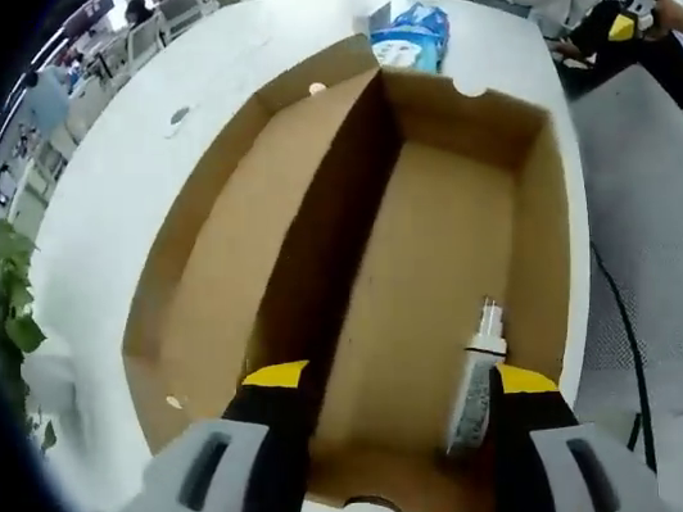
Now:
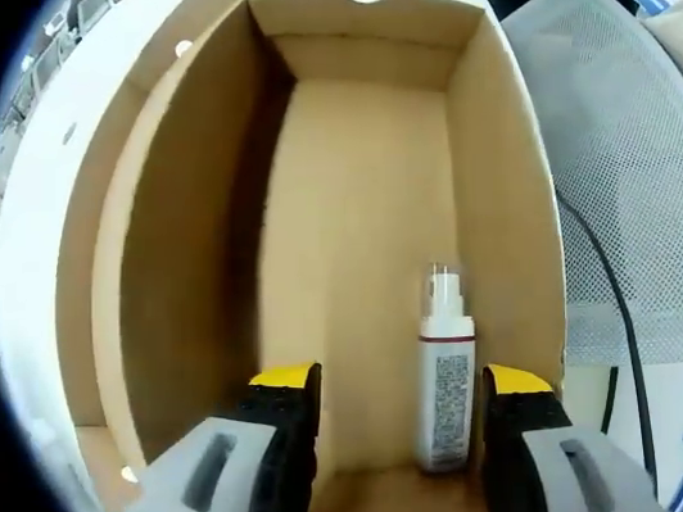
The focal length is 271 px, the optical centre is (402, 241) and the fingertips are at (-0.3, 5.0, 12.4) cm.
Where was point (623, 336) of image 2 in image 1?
[635, 382]
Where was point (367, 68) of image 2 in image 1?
[460, 142]
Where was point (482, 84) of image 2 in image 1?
[541, 173]
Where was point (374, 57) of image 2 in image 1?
[467, 135]
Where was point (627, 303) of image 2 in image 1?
[641, 355]
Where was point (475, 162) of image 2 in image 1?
[528, 228]
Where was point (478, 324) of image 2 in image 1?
[509, 345]
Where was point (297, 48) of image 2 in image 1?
[409, 115]
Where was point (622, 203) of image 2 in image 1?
[646, 270]
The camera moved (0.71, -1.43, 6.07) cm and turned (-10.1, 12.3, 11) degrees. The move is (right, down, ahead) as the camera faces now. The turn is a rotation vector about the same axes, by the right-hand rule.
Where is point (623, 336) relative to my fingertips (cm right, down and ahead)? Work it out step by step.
Match in image 1: (635, 382)
Lens distortion: too large to triangulate
Estimated depth: about 14.6 cm
Right of the camera: about 16.8 cm
Down from the camera: about 7.3 cm
Offset = (right, down, depth) - fingertips = (16.8, 7.3, 14.6) - (-0.3, 5.0, 12.4) = (17.1, 2.3, 2.2) cm
Between the fingers? no
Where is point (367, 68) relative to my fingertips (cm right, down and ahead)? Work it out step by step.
Match in image 1: (460, 142)
Lens distortion: too large to triangulate
Estimated depth: about 17.6 cm
Right of the camera: about -2.7 cm
Down from the camera: about -13.3 cm
Offset = (right, down, depth) - fingertips = (-2.7, -13.3, 17.6) - (-0.3, 5.0, 12.4) = (-2.4, -18.3, 5.2) cm
Between the fingers? no
